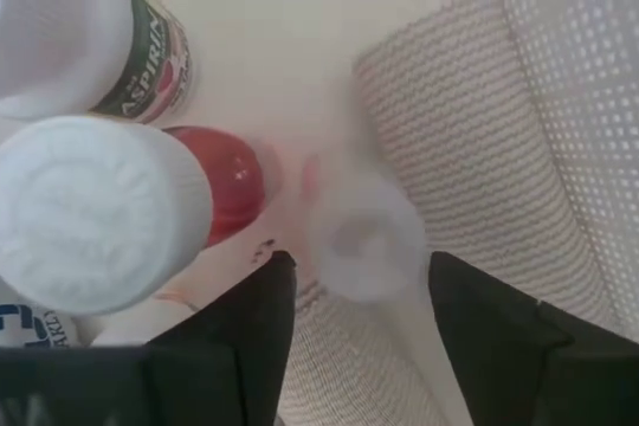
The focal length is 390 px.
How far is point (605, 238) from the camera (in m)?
0.121
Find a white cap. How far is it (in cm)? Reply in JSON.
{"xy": [96, 197], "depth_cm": 4.7}
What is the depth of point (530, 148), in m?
0.120
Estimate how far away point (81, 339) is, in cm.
15.1
